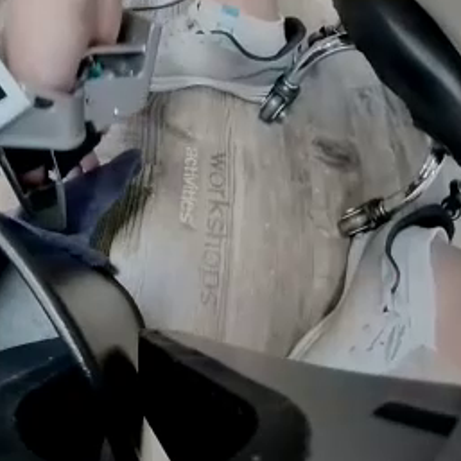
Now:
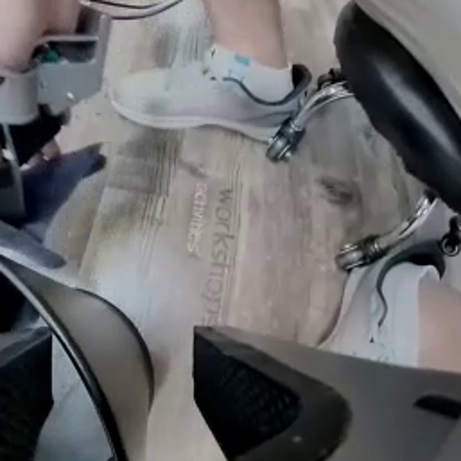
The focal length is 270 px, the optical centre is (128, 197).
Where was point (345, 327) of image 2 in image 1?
[353, 296]
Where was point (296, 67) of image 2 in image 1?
[289, 20]
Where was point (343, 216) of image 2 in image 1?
[342, 178]
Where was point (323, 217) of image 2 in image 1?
[322, 181]
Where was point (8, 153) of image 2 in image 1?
moved
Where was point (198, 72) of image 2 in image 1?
[183, 26]
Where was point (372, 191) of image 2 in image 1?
[369, 152]
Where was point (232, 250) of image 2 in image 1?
[228, 218]
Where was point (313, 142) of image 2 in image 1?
[307, 102]
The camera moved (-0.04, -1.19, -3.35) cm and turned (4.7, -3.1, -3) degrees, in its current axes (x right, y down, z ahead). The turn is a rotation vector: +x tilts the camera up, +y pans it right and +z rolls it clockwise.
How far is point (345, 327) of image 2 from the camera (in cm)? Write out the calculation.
Same point in image 1: (353, 296)
Lens distortion: too large to triangulate
Depth by eye ~ 23.6 cm
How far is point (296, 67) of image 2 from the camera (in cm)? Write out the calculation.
Same point in image 1: (289, 20)
Lens distortion: too large to triangulate
Depth by eye ~ 31.9 cm
